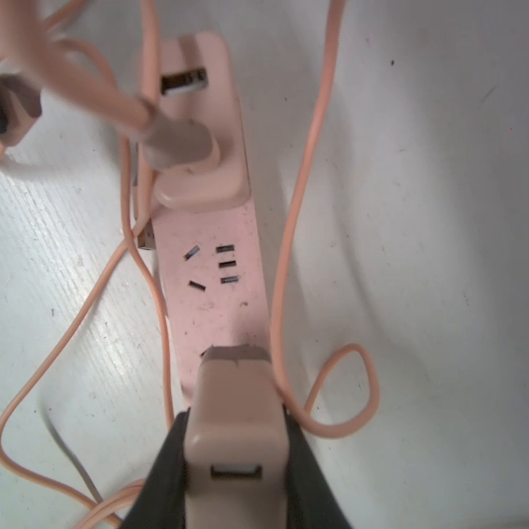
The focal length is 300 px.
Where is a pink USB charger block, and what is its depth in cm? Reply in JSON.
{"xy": [235, 381], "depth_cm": 8.9}
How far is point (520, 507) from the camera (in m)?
0.180
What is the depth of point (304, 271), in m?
0.158
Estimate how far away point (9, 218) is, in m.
0.152
